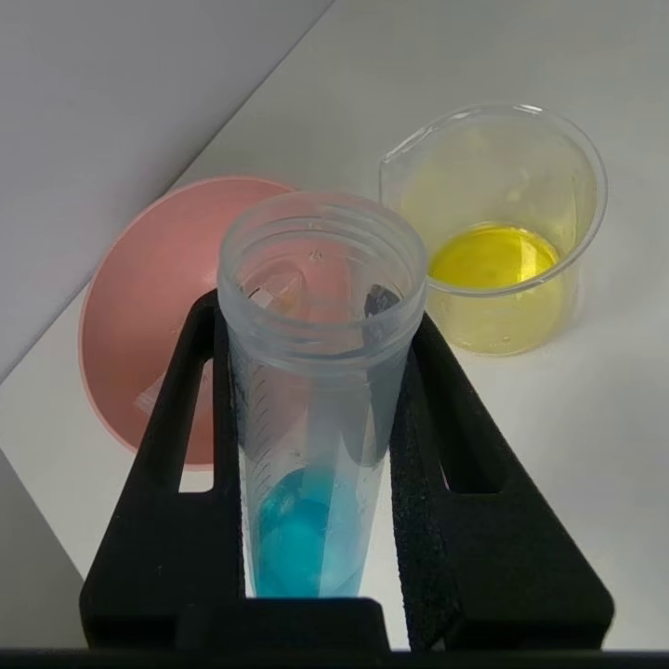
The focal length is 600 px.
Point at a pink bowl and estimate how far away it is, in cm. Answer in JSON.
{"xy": [157, 272], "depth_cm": 34.8}
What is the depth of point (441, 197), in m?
0.295
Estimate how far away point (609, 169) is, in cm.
31.4
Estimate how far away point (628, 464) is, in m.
0.276
